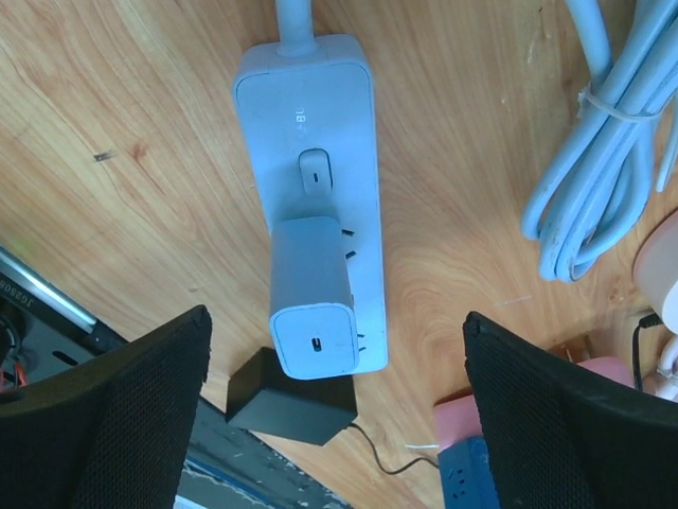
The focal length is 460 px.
Compute the depth of the point at (636, 51) in camera coordinates. Reply in plain English. Answer: In camera coordinates, the point at (636, 51) has a depth of 0.138 m.
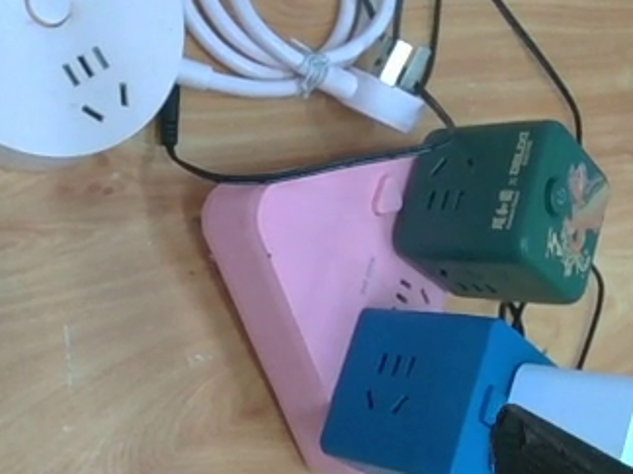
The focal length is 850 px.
Compute the depth of the point at (399, 188) in camera coordinates. Reply in plain English. Answer: In camera coordinates, the point at (399, 188) has a depth of 0.343 m.
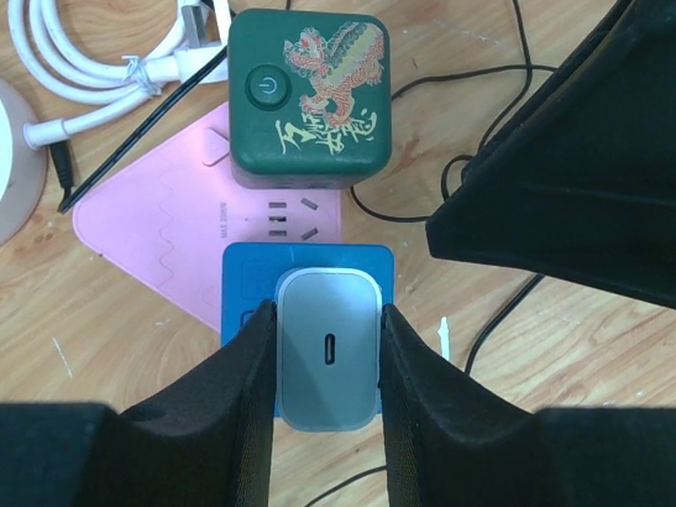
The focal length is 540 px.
Compute the depth of the point at (413, 251) in camera coordinates. Reply in plain English. Answer: In camera coordinates, the point at (413, 251) has a depth of 0.270 m.
